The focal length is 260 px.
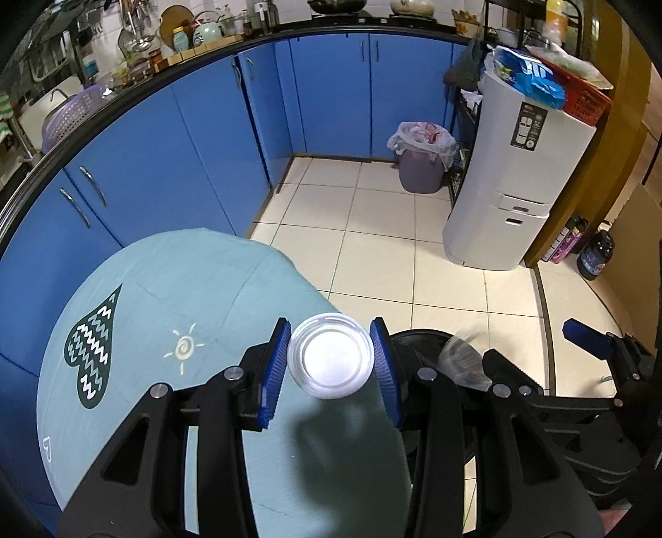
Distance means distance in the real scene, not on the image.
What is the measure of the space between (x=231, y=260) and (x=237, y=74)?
0.879 m

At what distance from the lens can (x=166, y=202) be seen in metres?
0.578

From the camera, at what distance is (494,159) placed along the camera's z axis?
56.5 cm

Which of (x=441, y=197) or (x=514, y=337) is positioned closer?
(x=514, y=337)

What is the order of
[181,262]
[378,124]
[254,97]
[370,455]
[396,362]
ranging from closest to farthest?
1. [396,362]
2. [370,455]
3. [181,262]
4. [254,97]
5. [378,124]

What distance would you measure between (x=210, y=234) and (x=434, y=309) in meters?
0.782

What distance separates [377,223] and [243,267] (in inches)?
36.05

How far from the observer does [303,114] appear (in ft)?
3.930

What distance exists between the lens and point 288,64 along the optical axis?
3.129ft

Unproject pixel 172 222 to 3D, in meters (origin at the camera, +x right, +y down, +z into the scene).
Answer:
(-0.452, -0.123, 0.621)

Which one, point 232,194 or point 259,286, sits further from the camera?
point 232,194

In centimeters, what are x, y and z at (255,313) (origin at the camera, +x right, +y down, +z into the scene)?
(-6.9, 4.3, 22.2)

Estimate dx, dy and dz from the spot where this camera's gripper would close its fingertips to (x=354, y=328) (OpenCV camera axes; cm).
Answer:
(1.2, -0.3, -0.7)

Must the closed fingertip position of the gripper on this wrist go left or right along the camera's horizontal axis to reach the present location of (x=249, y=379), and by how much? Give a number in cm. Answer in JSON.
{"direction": "left", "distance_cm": 2.7}

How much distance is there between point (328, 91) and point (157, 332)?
50.06 inches

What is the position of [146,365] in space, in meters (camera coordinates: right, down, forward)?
(-0.188, 0.102, 0.195)

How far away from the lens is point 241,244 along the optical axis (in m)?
0.273

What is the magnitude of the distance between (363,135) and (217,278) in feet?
4.112

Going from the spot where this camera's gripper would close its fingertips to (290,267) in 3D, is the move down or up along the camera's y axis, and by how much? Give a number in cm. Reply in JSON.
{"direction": "up", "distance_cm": 3.2}

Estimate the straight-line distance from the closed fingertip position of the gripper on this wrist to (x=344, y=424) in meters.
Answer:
0.088

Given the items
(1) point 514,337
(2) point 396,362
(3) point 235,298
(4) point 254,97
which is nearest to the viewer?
(2) point 396,362

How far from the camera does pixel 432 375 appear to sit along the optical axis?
0.075m

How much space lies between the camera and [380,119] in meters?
1.134

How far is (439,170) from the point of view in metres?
1.067

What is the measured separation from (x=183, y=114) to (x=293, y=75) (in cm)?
72.9

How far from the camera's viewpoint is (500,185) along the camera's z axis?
1.995 ft

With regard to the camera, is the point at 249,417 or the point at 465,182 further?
the point at 465,182
